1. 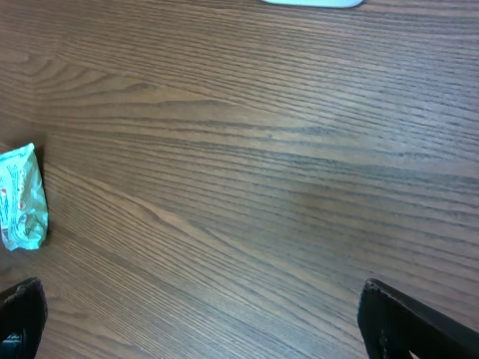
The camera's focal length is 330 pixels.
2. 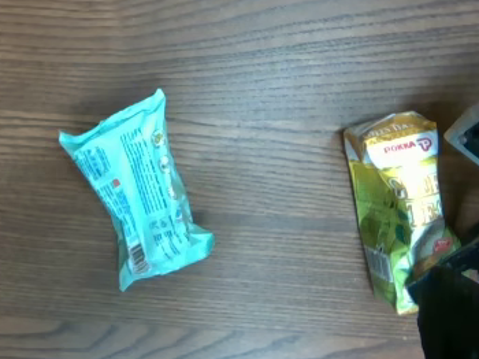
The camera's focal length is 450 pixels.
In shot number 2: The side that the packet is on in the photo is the left.
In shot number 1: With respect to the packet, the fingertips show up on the right side of the frame.
